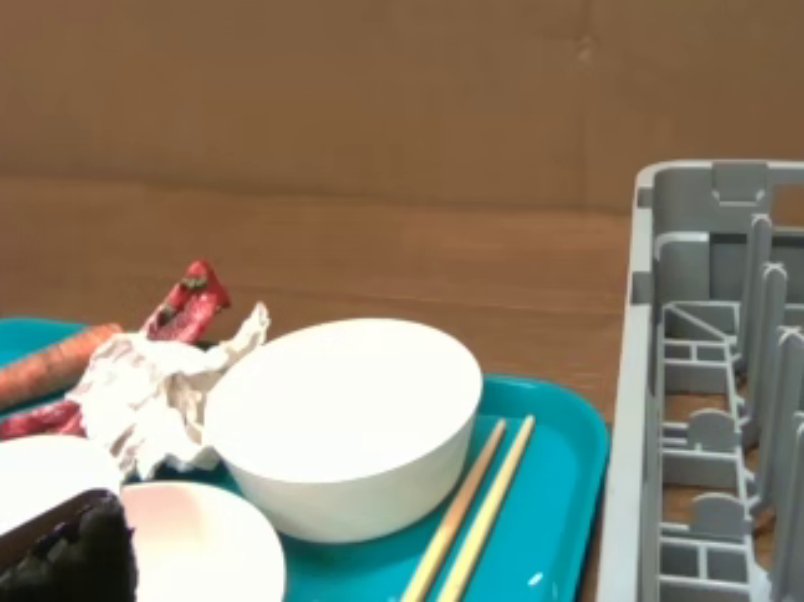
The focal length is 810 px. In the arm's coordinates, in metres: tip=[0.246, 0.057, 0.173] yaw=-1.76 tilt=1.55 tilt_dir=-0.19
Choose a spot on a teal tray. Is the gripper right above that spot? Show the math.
Teal tray: at (347, 578)
Spot straight below the gripper: below the image
Error right in the image ≈ -0.074 m
Error up in the image ≈ 0.157 m
Image right, in the arm's axes = (cos(yaw), sin(yaw)) = (cos(-1.76), sin(-1.76)) = (-0.188, -0.982)
Image up, in the arm's axes = (-sin(yaw), cos(yaw)) = (0.982, -0.188)
Move = error right × image right + error up × image up = -0.074 × (-0.188, -0.982) + 0.157 × (0.982, -0.188) = (0.168, 0.043) m
Target = tip + move = (0.246, 0.057) + (0.168, 0.043) = (0.414, 0.100) m
Length of the move = √(0.168² + 0.043²) = 0.173 m
Lined up (within 0.02 m)? 0.173 ≥ 0.02, so no
